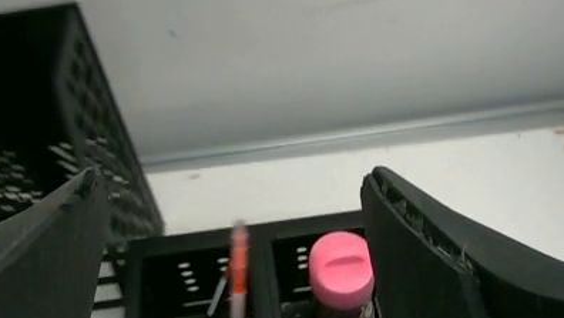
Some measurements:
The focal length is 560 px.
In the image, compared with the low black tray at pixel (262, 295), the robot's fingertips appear higher.
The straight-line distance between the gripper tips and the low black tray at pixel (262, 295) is 9 inches.
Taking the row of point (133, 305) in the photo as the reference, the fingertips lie above it.
